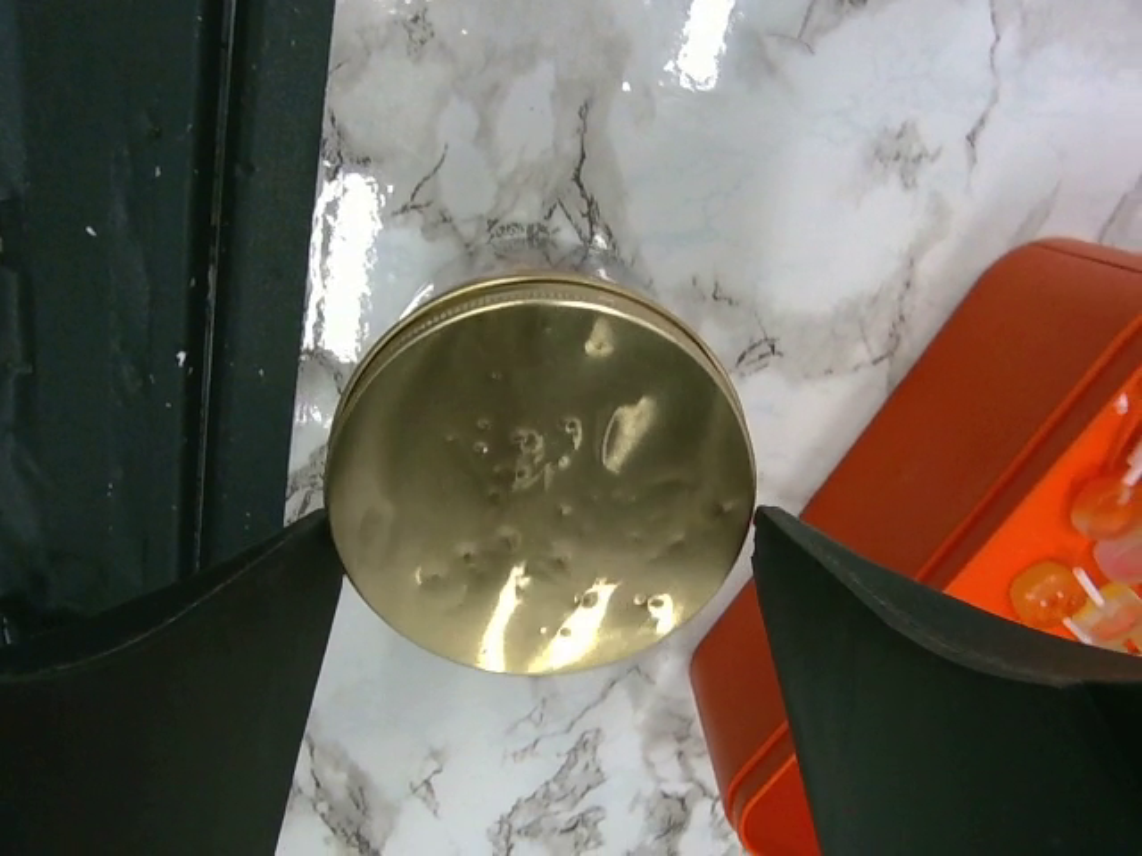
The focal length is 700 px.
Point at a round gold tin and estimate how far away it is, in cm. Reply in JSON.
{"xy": [541, 471], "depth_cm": 12.9}
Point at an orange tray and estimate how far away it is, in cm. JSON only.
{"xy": [953, 485], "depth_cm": 16.6}
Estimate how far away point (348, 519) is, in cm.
13.1
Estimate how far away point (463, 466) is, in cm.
12.8
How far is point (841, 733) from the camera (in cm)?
10.0
